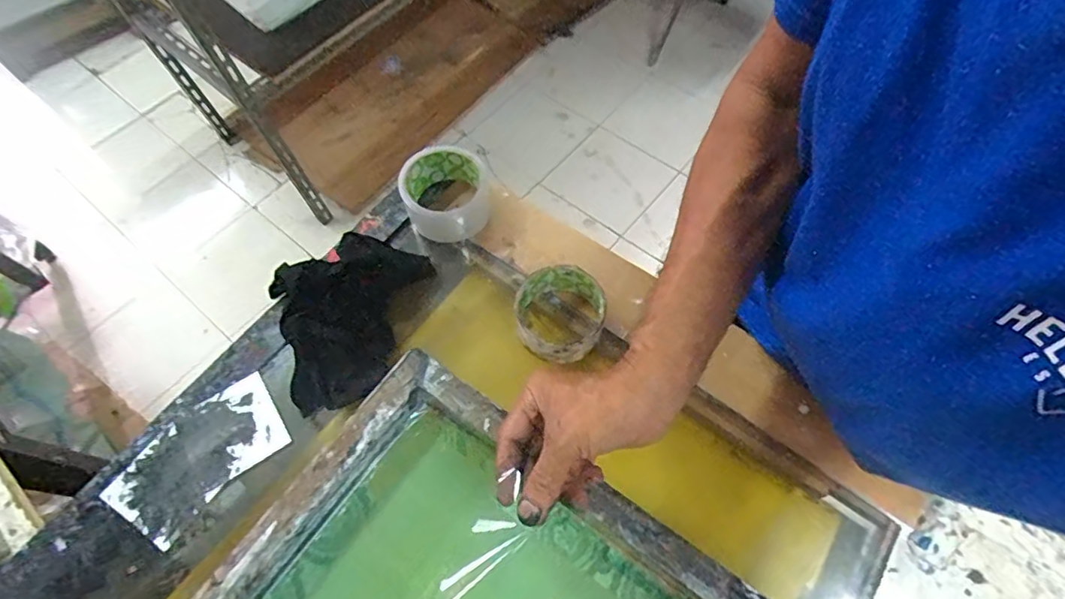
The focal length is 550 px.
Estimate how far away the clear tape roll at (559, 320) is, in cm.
51.5
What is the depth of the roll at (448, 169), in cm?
57.7
